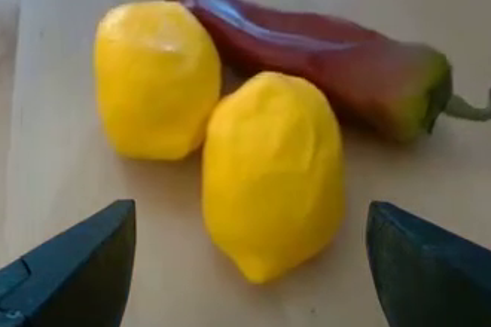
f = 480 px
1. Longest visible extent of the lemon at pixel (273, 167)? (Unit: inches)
In the real world, the longest dimension of the lemon at pixel (273, 167) is about 2.5 inches.
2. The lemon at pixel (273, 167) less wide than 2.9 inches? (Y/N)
Y
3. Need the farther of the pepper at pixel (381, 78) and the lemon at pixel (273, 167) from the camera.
Out of the pepper at pixel (381, 78) and the lemon at pixel (273, 167), the one further from the camera is the pepper.
